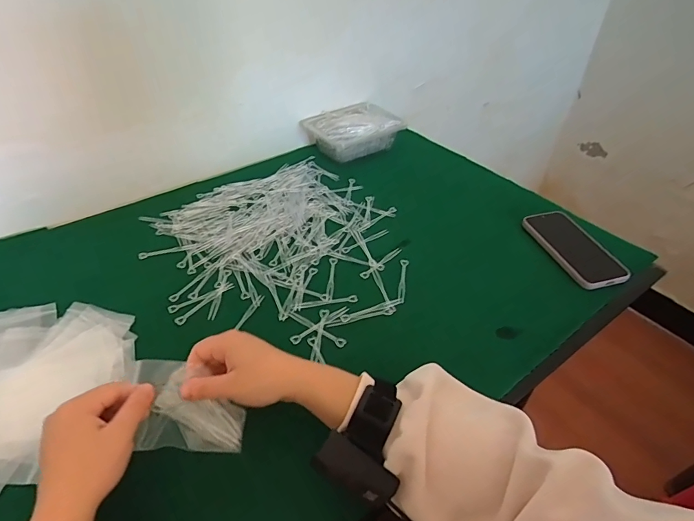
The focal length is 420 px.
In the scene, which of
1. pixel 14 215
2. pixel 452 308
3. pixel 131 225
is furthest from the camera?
pixel 14 215

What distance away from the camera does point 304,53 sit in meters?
0.816

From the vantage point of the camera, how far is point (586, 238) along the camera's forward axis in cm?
63.6

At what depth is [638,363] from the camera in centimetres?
125.7

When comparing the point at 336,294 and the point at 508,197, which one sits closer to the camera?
the point at 336,294

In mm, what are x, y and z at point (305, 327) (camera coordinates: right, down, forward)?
(-51, 82, 515)

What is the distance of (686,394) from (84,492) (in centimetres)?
150.0

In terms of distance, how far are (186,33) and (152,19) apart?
0.192 ft

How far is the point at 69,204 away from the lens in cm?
81.6

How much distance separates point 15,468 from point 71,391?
0.251ft

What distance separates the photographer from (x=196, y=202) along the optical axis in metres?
0.702

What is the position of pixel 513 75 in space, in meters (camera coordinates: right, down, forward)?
(0.488, -0.542, 1.236)

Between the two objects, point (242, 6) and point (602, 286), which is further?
point (242, 6)

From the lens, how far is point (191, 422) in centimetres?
39.7

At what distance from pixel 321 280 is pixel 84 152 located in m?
0.567

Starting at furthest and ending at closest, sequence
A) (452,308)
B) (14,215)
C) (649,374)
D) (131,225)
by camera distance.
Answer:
(649,374), (14,215), (131,225), (452,308)

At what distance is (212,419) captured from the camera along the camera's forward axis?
405 mm

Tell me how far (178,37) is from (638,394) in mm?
1498

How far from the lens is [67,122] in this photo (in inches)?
30.70

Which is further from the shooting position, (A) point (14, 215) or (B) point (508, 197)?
(A) point (14, 215)

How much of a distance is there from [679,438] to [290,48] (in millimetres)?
1411

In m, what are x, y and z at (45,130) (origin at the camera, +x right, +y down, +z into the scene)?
(-0.548, -0.237, 0.767)

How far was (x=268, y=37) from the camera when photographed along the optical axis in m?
0.796
